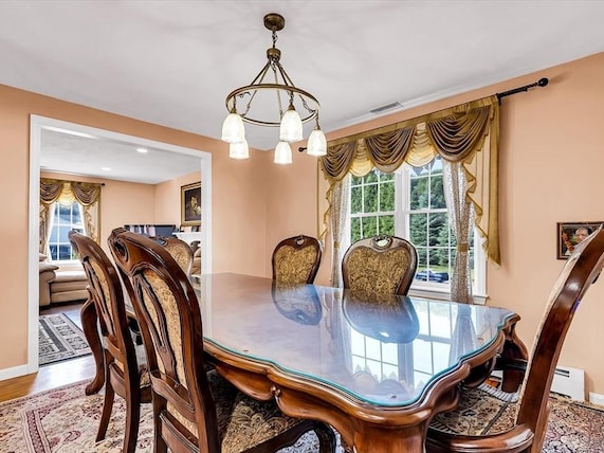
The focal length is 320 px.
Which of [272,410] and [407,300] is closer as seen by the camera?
[272,410]

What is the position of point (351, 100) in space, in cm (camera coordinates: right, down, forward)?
(49, -124, 315)

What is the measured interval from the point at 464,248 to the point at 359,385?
2.30 m

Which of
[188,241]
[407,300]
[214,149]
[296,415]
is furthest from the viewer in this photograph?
[188,241]

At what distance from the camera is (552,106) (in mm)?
2409

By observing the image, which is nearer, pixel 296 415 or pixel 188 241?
pixel 296 415

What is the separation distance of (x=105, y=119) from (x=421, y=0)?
320 centimetres

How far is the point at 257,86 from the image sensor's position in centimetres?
159

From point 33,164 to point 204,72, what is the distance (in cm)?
181

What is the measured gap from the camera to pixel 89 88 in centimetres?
293

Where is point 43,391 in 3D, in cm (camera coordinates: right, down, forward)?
(-198, 126, 254)

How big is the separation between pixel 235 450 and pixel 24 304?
116 inches

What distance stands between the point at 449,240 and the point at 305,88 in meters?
1.94

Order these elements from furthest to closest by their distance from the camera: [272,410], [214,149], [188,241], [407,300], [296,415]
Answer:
[188,241] > [214,149] > [407,300] > [272,410] > [296,415]

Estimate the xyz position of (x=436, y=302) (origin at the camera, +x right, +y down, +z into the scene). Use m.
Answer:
(0.76, 0.43, 1.80)

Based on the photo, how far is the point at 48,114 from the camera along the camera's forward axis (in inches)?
122

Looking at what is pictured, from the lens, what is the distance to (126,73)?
2.67m

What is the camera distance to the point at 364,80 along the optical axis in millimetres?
2749

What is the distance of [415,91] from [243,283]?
2.29 metres

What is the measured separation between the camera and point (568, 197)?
2.32 m

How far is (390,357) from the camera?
995 mm

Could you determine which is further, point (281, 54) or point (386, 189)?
point (386, 189)

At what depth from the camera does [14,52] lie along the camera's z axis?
2.39m
